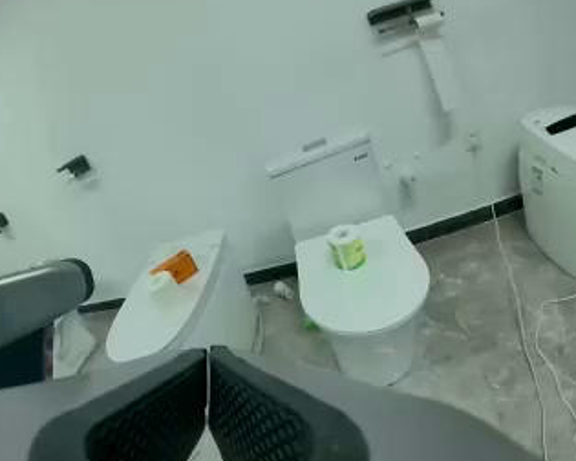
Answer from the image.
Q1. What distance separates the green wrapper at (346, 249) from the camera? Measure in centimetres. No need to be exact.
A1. The z-distance from the camera to the green wrapper at (346, 249) is 83 centimetres.

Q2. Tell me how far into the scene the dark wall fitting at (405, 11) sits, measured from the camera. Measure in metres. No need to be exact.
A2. Relative to the camera, the dark wall fitting at (405, 11) sits at a depth of 0.95 metres.

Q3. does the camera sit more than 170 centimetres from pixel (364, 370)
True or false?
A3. False

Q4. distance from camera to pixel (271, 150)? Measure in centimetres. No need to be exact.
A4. From the lens, pixel (271, 150) is about 128 centimetres away.

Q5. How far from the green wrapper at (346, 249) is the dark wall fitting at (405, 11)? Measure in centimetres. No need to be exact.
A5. The straight-line distance between the dark wall fitting at (405, 11) and the green wrapper at (346, 249) is 98 centimetres.

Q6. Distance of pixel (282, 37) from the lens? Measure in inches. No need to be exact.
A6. The camera is separated from pixel (282, 37) by 40 inches.

